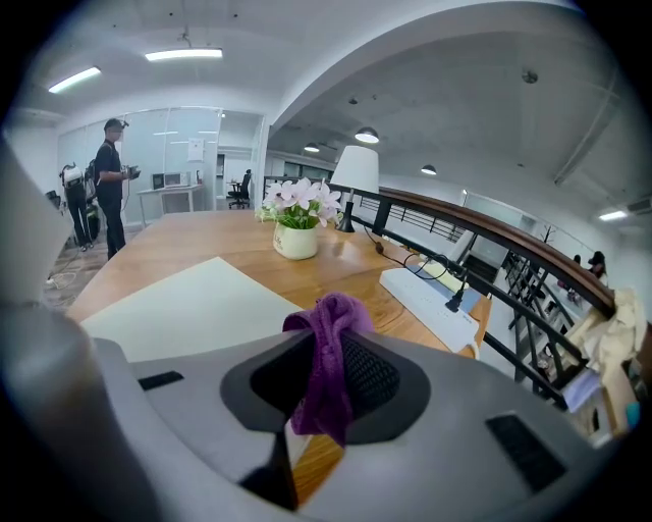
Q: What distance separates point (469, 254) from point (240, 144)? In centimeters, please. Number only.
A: 745.8
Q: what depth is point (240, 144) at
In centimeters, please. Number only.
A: 338.4
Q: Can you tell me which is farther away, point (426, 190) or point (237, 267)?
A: point (426, 190)
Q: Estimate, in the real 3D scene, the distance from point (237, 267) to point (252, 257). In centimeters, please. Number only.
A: 5.3
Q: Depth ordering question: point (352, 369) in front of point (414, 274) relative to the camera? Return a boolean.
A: True
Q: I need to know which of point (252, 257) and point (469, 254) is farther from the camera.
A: point (469, 254)
